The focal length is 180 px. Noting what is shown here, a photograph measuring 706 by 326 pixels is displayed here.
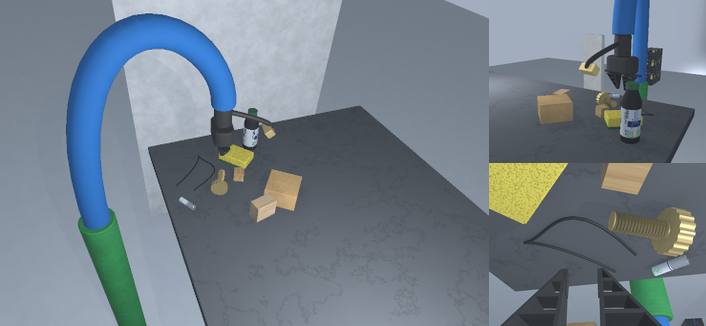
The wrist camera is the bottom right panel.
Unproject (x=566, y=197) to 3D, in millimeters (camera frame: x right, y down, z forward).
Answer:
(-31, -47, 177)

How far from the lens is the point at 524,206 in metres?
0.146

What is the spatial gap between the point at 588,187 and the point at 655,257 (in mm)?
150

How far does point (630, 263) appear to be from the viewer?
27.6 centimetres

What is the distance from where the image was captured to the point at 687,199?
0.184m

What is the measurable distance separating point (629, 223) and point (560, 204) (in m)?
0.074

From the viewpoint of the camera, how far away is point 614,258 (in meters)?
0.265

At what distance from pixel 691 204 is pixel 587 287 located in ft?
5.841

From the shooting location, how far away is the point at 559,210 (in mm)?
190

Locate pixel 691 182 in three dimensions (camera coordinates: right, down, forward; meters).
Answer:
(0.086, -0.057, 0.169)

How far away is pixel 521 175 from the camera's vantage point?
12.4cm

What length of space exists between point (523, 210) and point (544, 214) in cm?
4.6

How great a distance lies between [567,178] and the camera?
16.1 cm

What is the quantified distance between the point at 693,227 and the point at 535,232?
170 mm

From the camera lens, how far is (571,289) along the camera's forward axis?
1.929 meters

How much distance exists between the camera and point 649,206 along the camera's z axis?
0.622ft

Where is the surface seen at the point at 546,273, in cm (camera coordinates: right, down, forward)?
(-8.5, 4.8, 29.6)

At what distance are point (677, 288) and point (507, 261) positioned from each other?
1975mm
